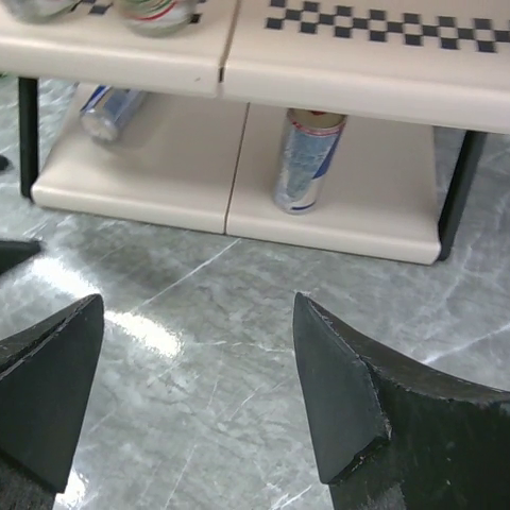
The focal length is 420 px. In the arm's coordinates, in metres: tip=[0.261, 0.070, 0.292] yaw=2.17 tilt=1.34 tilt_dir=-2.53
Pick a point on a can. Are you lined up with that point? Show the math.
Can: pixel (312, 133)
Spot straight below the gripper: (216, 403)
Gap right in the picture: about 0.085 m
Gap up in the picture: about 0.199 m
Picture right, in the arm's axes = (cos(yaw), sin(yaw)) = (cos(2.17), sin(2.17)) = (-0.564, 0.826)
Picture up, in the arm's axes = (-sin(yaw), cos(yaw)) = (-0.826, -0.564)
Move = gap right * picture right + gap up * picture up = 0.085 * (-0.564, 0.826) + 0.199 * (-0.826, -0.564) = (-0.212, -0.042) m
Goal = tip + move = (0.261, 0.070) + (-0.212, -0.042) = (0.049, 0.028) m
Distance to move = sqrt((-0.212)^2 + (-0.042)^2) = 0.216 m
Lined up (within 0.02 m)? 0.216 >= 0.02, so no
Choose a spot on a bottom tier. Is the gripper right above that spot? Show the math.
Bottom tier: pixel (173, 167)
Spot straight below the gripper: (216, 403)
Gap right in the picture: about -0.051 m
Gap up in the picture: about 0.262 m
Picture right, in the arm's axes = (cos(yaw), sin(yaw)) = (cos(2.17), sin(2.17)) = (-0.564, 0.826)
Picture up, in the arm's axes = (-sin(yaw), cos(yaw)) = (-0.826, -0.564)
Move = gap right * picture right + gap up * picture up = -0.051 * (-0.564, 0.826) + 0.262 * (-0.826, -0.564) = (-0.188, -0.190) m
Goal = tip + move = (0.261, 0.070) + (-0.188, -0.190) = (0.073, -0.120) m
Distance to move = sqrt((-0.188)^2 + (-0.190)^2) = 0.267 m
Lined up (within 0.02 m)? 0.267 >= 0.02, so no
